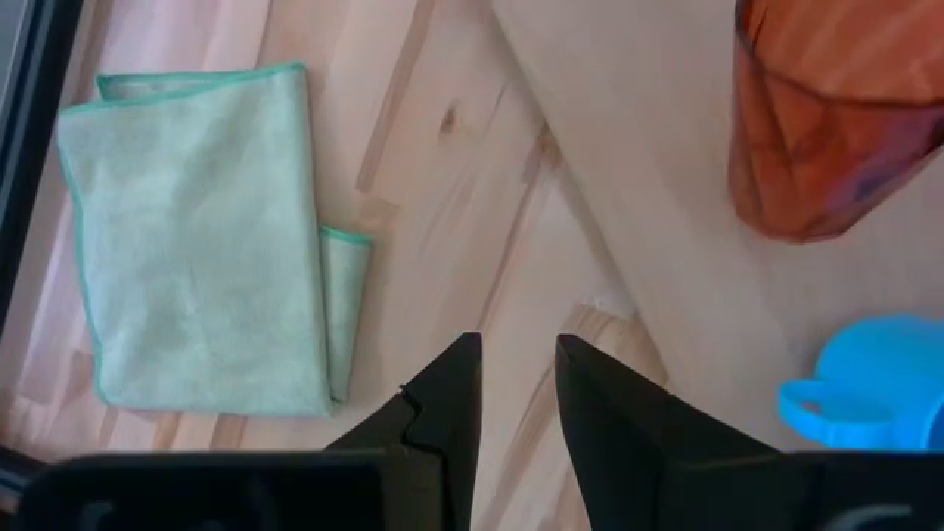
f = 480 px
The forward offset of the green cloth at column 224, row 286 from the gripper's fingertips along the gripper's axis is 22.1 cm.
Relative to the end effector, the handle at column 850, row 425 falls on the right.
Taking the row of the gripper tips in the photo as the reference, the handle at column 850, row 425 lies below it.
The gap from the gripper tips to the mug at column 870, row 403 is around 23.0 cm.
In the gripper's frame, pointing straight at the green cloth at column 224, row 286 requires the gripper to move down.
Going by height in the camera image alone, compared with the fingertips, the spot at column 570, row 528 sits lower.
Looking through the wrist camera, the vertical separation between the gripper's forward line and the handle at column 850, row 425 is 8.9 cm down.
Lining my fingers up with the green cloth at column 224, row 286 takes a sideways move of 19.2 cm left.
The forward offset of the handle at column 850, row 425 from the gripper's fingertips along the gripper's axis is 8.8 cm.
